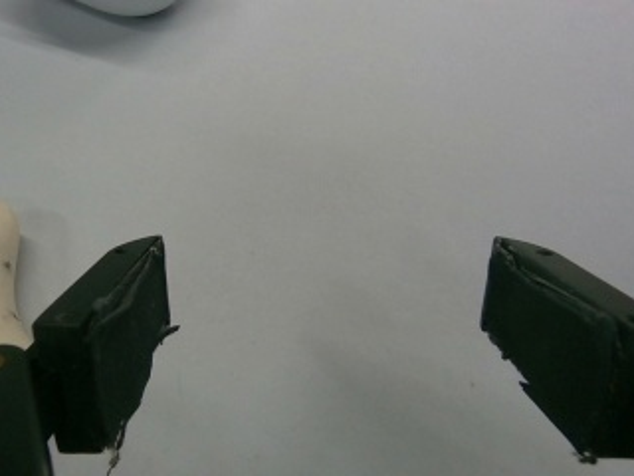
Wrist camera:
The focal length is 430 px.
How much distance separates the camera from pixel (288, 443)? Use a full sentence.
=> The depth of pixel (288, 443) is 0.13 m.
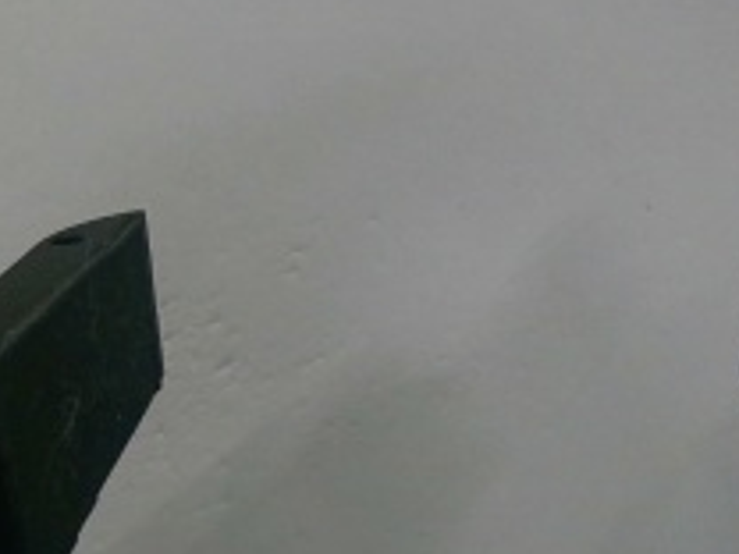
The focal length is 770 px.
How much distance separates the camera from pixel (97, 307)? Use a full sentence.
=> The depth of pixel (97, 307) is 0.09 m.
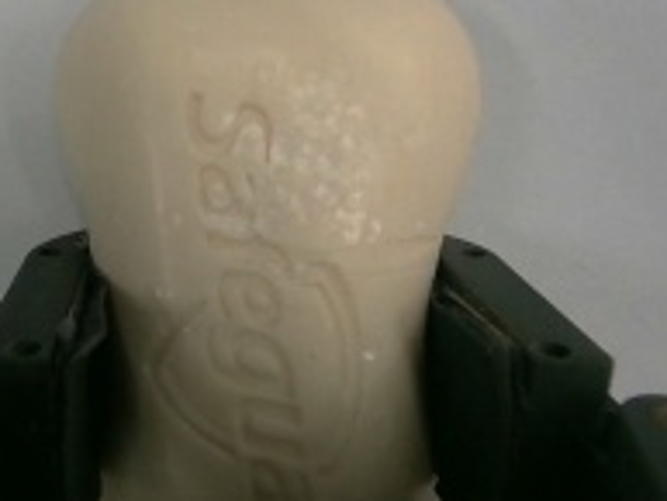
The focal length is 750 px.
How much distance separates the camera from pixel (229, 43)? Use a full sentence.
=> The depth of pixel (229, 43) is 0.07 m.
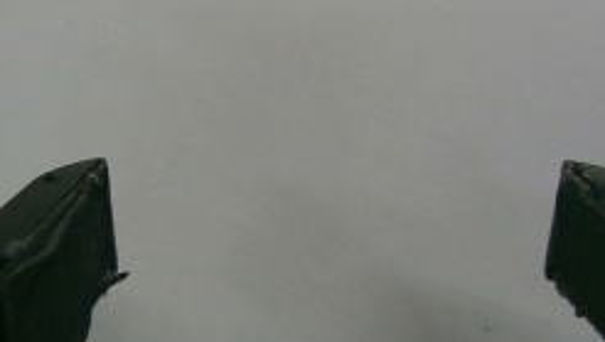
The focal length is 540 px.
How much distance separates the camera from pixel (153, 249)? Use a full sentence.
=> The depth of pixel (153, 249) is 0.14 m.
